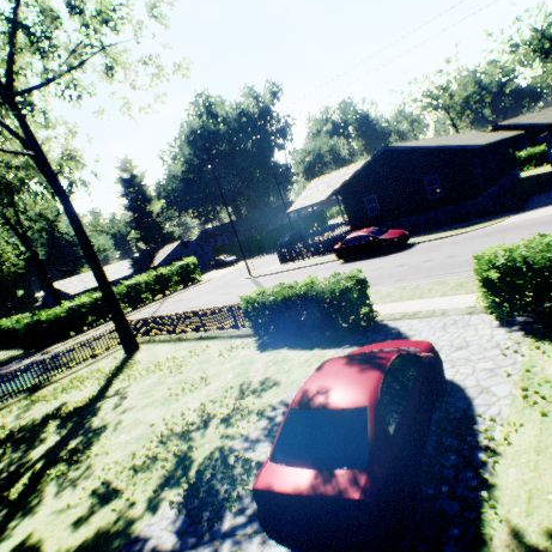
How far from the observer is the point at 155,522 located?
672 centimetres

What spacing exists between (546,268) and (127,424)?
11.7m

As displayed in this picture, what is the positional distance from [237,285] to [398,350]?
26.2 metres

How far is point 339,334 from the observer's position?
12.6m

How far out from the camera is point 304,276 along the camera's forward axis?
2591 cm

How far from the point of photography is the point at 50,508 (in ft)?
27.5

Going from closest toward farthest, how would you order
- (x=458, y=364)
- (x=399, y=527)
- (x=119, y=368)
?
(x=399, y=527)
(x=458, y=364)
(x=119, y=368)

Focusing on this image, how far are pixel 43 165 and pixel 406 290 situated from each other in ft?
57.1

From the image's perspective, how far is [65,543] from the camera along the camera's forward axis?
7.05m

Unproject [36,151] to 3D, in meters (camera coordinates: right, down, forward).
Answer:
(-11.11, -5.81, 18.07)

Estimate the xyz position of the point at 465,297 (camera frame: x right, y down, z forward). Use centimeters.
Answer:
(588, 65, 1173)

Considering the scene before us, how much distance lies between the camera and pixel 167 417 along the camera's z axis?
430 inches

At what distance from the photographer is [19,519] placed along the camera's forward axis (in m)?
8.38

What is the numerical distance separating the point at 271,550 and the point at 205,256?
57694 millimetres

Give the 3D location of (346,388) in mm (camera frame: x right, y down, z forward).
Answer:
(1028, 1623, 5540)

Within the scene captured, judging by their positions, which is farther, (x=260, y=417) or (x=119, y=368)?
(x=119, y=368)

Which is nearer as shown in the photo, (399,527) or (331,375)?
(399,527)

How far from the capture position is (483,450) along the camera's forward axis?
18.7ft

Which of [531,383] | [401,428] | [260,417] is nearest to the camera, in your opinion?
[401,428]

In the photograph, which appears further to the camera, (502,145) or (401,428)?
(502,145)

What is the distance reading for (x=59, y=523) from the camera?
7699 mm

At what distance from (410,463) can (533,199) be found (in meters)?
26.3

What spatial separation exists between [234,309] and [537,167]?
46630 millimetres
